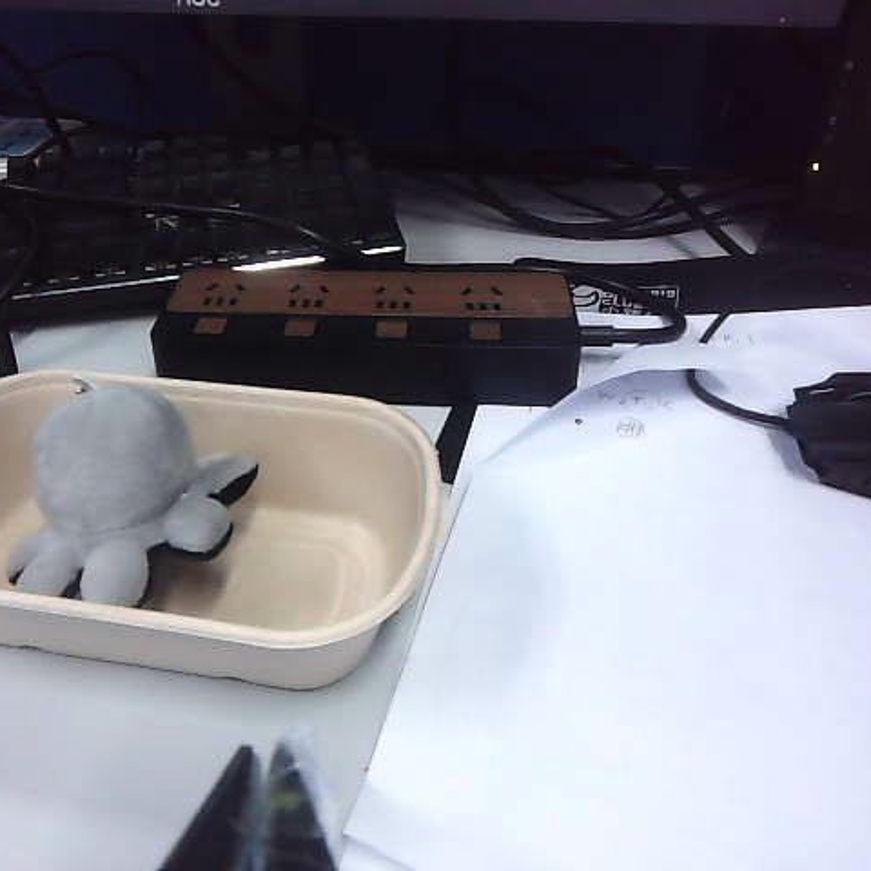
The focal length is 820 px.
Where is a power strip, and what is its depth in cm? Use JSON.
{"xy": [411, 336], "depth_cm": 36.8}
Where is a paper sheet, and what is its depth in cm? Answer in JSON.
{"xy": [652, 679], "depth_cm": 26.1}
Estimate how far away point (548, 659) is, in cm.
26.8
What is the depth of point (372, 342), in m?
0.367
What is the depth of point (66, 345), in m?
0.425
